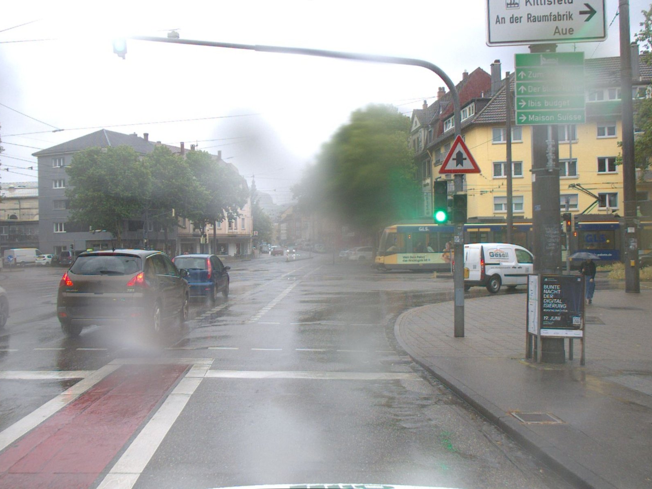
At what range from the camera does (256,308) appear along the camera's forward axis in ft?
61.4

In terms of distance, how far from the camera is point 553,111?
31.3ft

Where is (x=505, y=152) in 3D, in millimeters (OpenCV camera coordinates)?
(2691, -1316, 9973)

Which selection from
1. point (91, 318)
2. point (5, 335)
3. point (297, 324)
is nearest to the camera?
point (91, 318)

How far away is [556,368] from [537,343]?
863 mm

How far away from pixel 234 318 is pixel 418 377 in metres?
8.04

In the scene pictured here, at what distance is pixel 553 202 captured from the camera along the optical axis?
379 inches

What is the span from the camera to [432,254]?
4252 cm

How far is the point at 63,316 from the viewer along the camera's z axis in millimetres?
11352

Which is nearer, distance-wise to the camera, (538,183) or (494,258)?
(538,183)

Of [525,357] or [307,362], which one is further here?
[525,357]

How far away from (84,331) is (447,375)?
6.41 meters

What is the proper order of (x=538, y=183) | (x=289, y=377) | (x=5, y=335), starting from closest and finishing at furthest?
(x=289, y=377)
(x=538, y=183)
(x=5, y=335)

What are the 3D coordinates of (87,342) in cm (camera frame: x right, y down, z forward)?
(-412, 161, 1125)

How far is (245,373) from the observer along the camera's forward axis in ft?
28.3

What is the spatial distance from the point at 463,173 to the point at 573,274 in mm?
3853

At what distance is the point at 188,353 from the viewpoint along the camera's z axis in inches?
403

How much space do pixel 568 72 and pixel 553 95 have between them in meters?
0.39

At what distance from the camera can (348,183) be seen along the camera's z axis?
68883 mm

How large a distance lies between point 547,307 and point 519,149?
2.26 metres

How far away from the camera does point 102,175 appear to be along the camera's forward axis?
72.5m

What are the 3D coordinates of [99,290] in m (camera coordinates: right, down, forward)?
(-3.94, 0.77, 11.37)

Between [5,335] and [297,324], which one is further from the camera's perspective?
[297,324]
